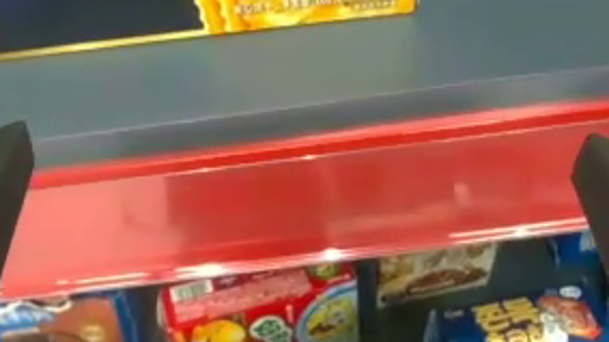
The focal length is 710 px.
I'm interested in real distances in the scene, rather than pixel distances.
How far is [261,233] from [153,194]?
0.111 feet

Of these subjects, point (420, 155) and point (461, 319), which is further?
point (461, 319)

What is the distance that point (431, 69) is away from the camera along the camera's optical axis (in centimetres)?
21.7

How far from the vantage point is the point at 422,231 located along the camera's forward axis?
0.709 ft

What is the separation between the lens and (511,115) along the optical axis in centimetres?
20.6

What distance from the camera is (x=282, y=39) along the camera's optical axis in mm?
225

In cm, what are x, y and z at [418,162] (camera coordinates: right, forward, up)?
(3.2, 20.5, 0.2)

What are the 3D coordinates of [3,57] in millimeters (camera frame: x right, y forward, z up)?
(-97, 221, 37)

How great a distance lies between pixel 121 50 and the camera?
0.22m

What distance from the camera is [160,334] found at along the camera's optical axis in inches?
22.38

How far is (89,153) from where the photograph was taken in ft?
0.65

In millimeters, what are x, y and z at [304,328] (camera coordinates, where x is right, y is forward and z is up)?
(-1, 539, -120)

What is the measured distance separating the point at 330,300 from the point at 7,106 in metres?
0.35

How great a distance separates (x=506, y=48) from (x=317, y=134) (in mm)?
69

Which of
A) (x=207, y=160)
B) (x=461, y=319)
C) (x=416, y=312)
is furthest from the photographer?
(x=416, y=312)

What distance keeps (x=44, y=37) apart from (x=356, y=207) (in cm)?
11.0

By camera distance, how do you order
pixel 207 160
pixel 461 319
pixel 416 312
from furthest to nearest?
pixel 416 312 > pixel 461 319 > pixel 207 160

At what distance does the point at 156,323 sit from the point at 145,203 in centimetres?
39.7

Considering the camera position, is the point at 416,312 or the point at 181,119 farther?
the point at 416,312

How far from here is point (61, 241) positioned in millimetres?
202

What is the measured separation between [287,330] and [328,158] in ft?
1.17

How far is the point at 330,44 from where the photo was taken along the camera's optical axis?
223mm

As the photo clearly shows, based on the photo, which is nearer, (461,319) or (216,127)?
(216,127)
